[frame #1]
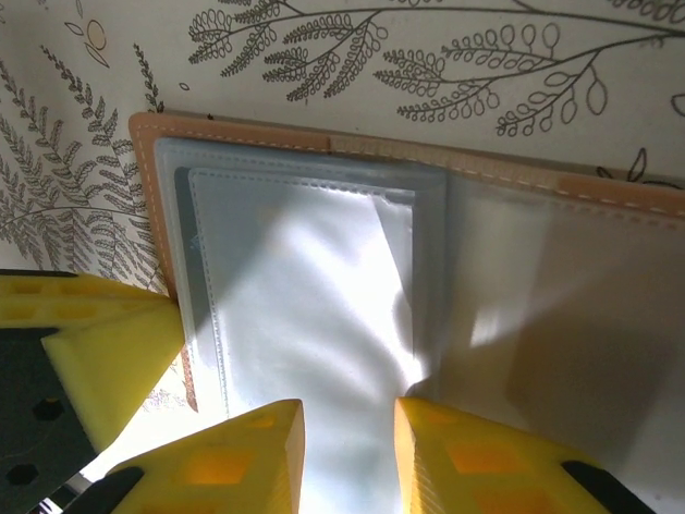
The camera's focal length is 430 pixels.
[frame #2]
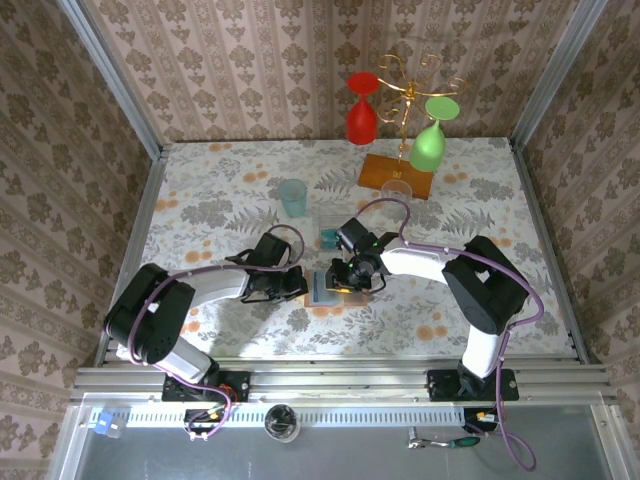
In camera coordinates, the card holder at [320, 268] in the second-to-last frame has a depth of 3.7 inches.
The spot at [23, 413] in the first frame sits 3.8 inches from the camera.
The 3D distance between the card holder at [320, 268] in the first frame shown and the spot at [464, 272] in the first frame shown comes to 1.2 inches.
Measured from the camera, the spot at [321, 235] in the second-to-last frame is 3.5 inches away.
